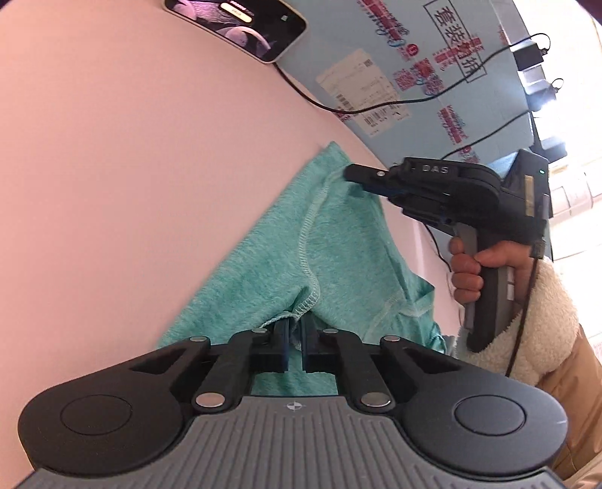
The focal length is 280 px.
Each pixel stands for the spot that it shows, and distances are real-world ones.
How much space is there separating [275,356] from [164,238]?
8.3 centimetres

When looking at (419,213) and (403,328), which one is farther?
(403,328)

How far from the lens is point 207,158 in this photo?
6.69 inches

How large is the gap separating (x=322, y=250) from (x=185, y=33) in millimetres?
240

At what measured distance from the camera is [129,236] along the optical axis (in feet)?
0.388

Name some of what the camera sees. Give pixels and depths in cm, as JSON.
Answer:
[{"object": "pink table", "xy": [113, 169], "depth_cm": 11.9}, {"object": "teal garment", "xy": [338, 244], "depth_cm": 24.3}]

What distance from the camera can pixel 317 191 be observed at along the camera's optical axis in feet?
0.802

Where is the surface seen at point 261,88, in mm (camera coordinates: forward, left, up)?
(248, 31, 162)

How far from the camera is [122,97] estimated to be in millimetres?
131

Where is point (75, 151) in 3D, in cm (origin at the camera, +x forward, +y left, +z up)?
(10.4, 10.9, 5.0)

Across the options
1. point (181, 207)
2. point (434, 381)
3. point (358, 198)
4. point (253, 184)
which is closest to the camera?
point (434, 381)

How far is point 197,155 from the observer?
0.165 meters

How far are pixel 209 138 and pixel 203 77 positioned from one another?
0.225 ft

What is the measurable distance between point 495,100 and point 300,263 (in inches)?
14.72

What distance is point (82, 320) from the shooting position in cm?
8.9

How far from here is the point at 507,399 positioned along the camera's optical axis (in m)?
0.048

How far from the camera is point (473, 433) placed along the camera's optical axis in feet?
0.136

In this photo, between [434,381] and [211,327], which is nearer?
[434,381]
